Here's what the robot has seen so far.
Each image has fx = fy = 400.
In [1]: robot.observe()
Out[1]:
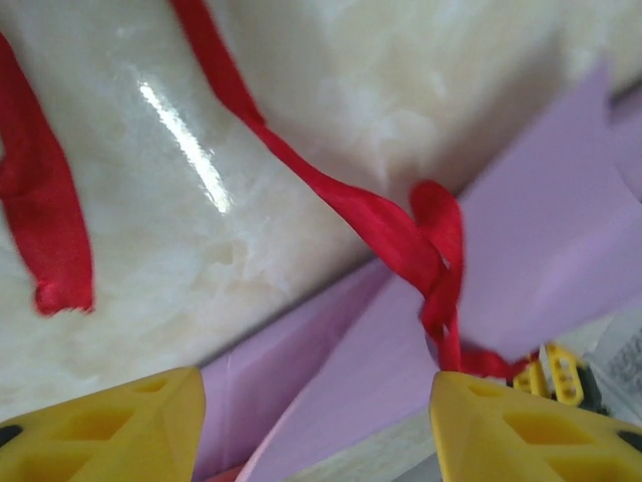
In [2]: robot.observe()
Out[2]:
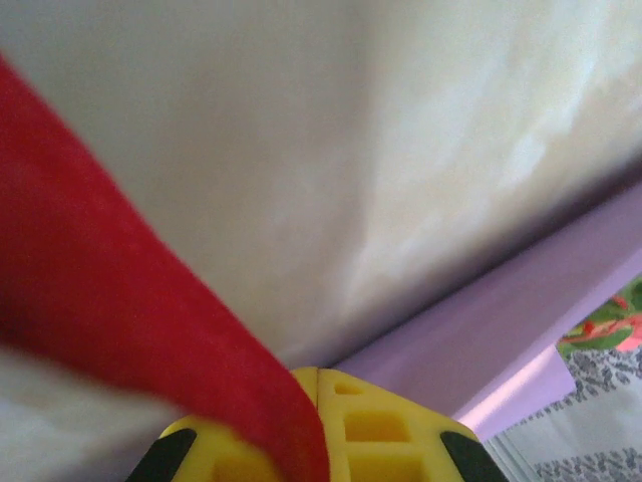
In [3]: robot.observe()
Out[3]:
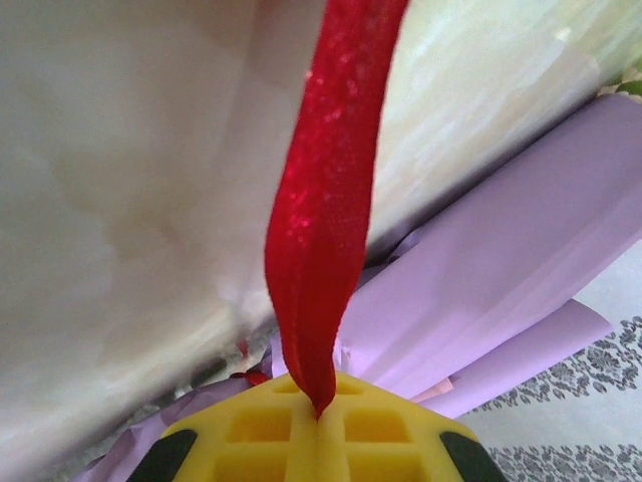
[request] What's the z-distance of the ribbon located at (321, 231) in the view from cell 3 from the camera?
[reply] approx. 48 millimeters
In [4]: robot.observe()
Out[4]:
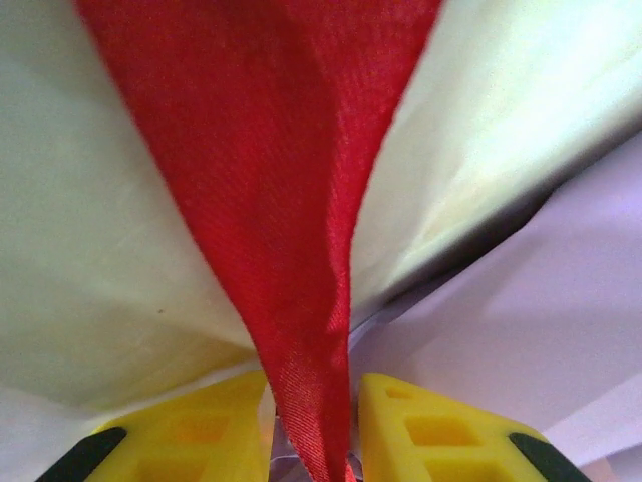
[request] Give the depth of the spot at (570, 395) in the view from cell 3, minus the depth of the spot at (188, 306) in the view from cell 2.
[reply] 412 millimeters
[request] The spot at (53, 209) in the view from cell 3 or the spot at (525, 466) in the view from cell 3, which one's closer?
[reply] the spot at (53, 209) in the view from cell 3
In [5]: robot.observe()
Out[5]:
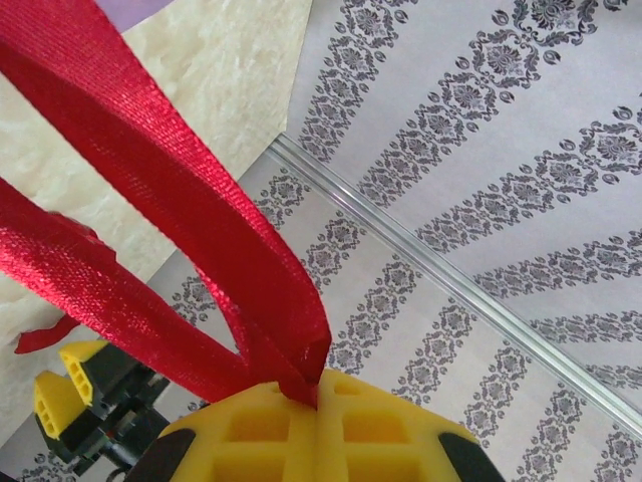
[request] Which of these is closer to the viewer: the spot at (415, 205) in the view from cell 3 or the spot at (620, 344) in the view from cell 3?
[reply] the spot at (415, 205) in the view from cell 3
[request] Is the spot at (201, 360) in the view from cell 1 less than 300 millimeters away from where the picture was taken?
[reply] yep
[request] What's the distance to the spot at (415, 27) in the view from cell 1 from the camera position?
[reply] approx. 132 millimeters
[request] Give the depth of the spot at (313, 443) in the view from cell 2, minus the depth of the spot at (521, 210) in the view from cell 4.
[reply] -46 millimeters
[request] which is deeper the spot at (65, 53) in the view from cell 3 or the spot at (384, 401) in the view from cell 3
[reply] the spot at (384, 401) in the view from cell 3
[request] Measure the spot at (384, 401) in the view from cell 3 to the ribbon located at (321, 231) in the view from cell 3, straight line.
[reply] approx. 42 millimeters
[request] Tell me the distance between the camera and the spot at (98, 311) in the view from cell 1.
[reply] approx. 151 millimeters
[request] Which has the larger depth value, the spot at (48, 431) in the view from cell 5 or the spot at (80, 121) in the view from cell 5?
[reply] the spot at (48, 431) in the view from cell 5
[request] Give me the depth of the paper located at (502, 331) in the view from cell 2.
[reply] approx. 112 millimeters
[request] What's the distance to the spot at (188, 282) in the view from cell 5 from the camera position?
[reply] approx. 665 millimeters
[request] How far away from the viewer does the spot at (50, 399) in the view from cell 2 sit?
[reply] approx. 67 millimeters
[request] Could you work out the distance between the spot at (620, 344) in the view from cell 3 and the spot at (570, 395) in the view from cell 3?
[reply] approx. 115 millimeters
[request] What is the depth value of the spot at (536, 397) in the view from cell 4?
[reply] approx. 70 millimeters
